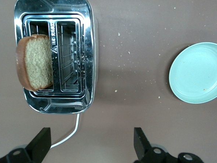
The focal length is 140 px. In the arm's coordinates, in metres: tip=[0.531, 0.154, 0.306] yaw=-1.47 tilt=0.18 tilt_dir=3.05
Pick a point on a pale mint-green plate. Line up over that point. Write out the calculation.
Pale mint-green plate: pixel (197, 73)
Spot straight below the gripper: (101, 71)
Error right in the image ≈ 0.313 m
Error up in the image ≈ -0.013 m
Image right, in the arm's axes = (cos(yaw), sin(yaw)) = (cos(-1.47), sin(-1.47)) = (0.101, -0.995)
Image up, in the arm's axes = (-sin(yaw), cos(yaw)) = (0.995, 0.101)
Move = error right × image right + error up × image up = 0.313 × (0.101, -0.995) + (-0.013) × (0.995, 0.101) = (0.019, -0.313) m
Target = tip + move = (0.531, 0.154) + (0.019, -0.313) = (0.550, -0.159) m
Distance to move = √(0.019² + (-0.313)²) = 0.314 m
Lined up already (within 0.02 m)? 0.314 ≥ 0.02, so no
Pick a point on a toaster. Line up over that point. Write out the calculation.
Toaster: pixel (87, 43)
Spot straight below the gripper: (101, 71)
Error right in the image ≈ -0.018 m
Error up in the image ≈ 0.095 m
Image right, in the arm's axes = (cos(yaw), sin(yaw)) = (cos(-1.47), sin(-1.47)) = (0.101, -0.995)
Image up, in the arm's axes = (-sin(yaw), cos(yaw)) = (0.995, 0.101)
Move = error right × image right + error up × image up = -0.018 × (0.101, -0.995) + 0.095 × (0.995, 0.101) = (0.093, 0.028) m
Target = tip + move = (0.531, 0.154) + (0.093, 0.028) = (0.624, 0.182) m
Distance to move = √(0.093² + 0.028²) = 0.097 m
Lined up already (within 0.02 m)? 0.097 ≥ 0.02, so no
